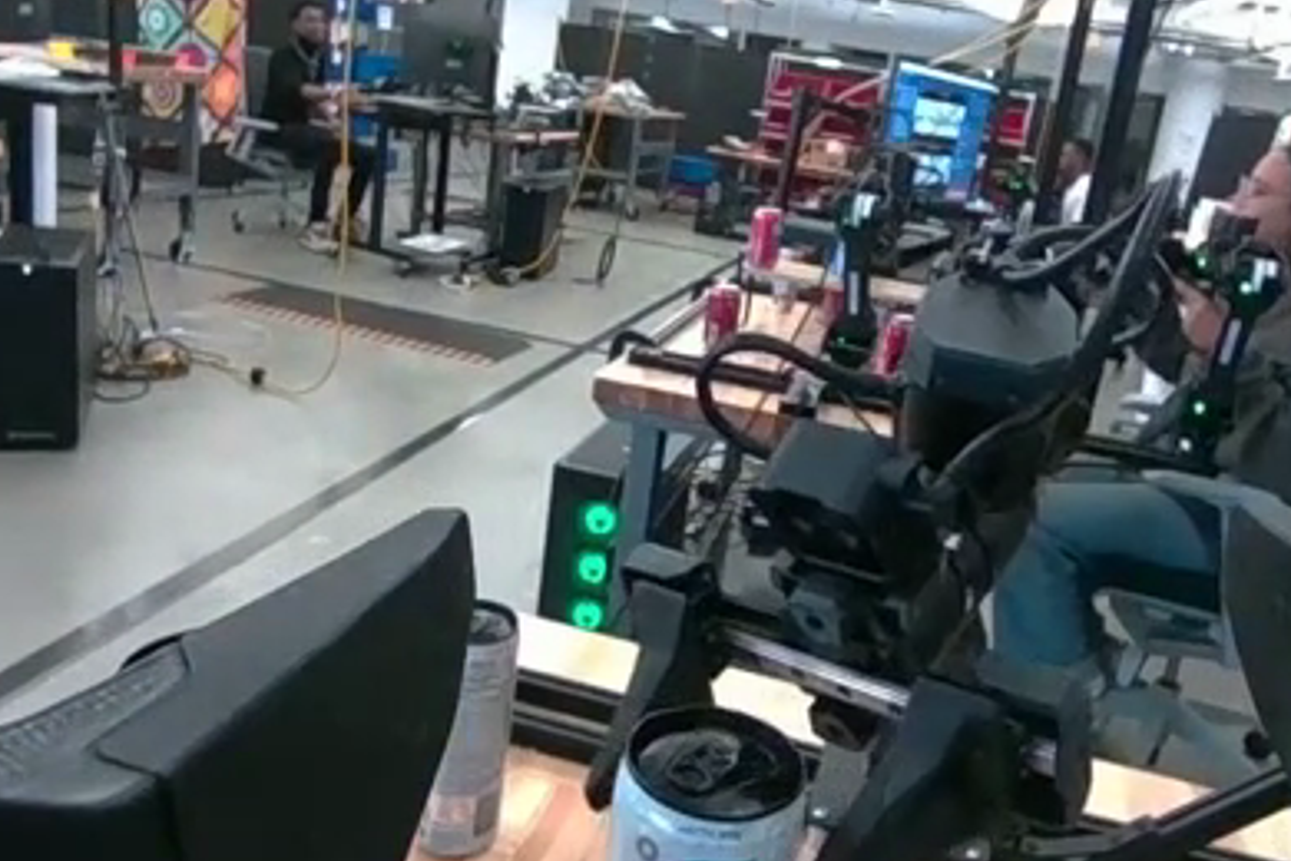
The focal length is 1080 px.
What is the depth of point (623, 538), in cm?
214.2
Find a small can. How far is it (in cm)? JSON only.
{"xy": [763, 236], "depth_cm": 234.5}
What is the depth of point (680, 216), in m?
6.13
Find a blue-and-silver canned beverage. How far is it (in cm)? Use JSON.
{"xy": [706, 842], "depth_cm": 34.3}
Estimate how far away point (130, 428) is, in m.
3.49
